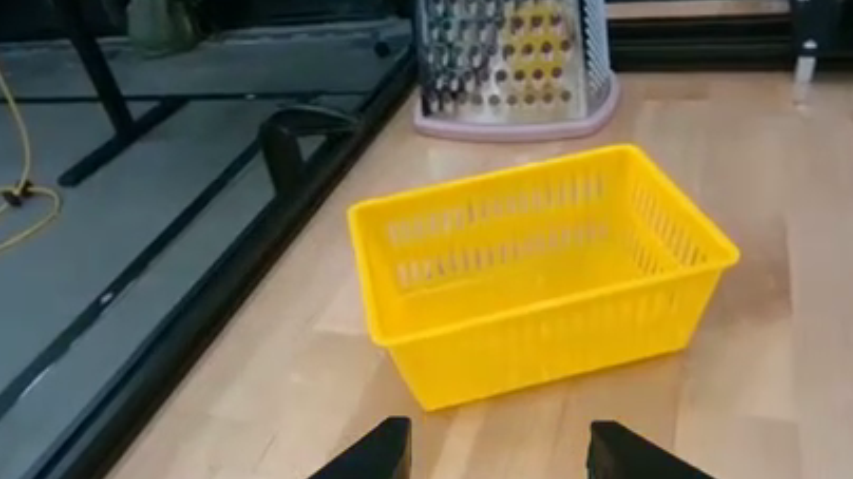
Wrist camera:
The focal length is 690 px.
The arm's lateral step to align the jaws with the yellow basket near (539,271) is 1.9 inches to the right.
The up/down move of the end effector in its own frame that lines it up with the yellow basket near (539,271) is 1.7 inches down.
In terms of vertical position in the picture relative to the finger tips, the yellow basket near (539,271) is further up.
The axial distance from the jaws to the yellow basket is 10.5 inches.
